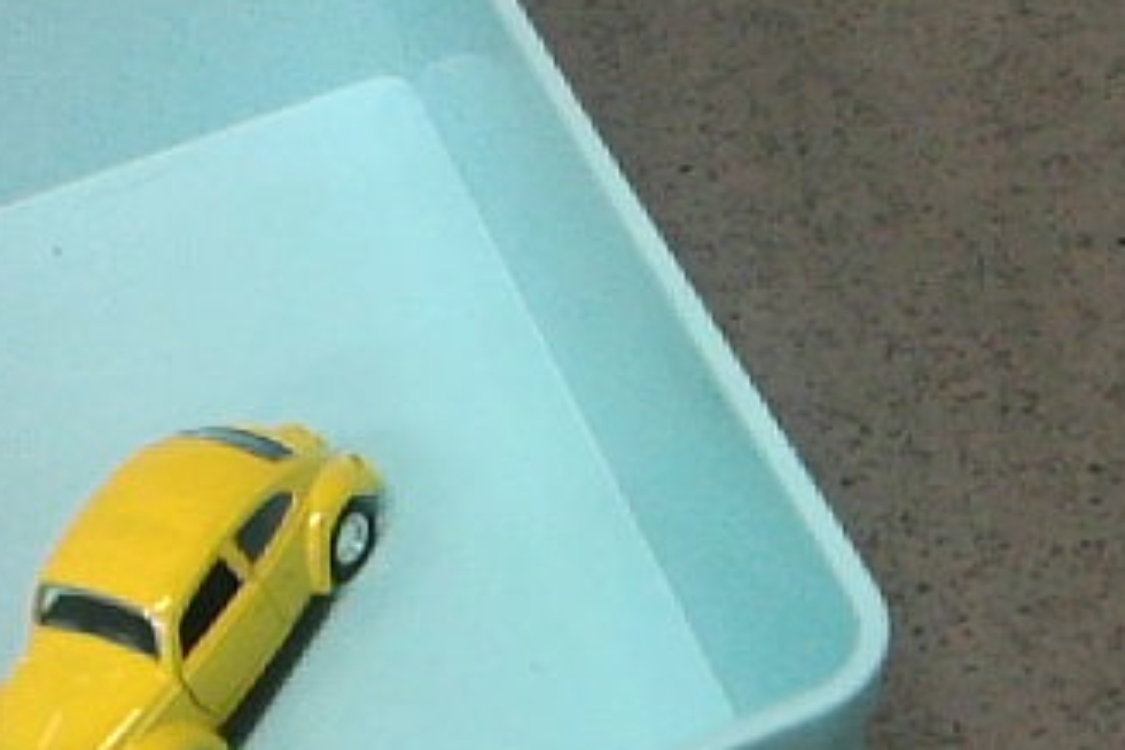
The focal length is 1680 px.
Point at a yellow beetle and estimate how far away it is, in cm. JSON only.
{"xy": [194, 559], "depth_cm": 33.1}
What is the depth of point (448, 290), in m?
0.42
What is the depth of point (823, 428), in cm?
38.4
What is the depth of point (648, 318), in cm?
28.7
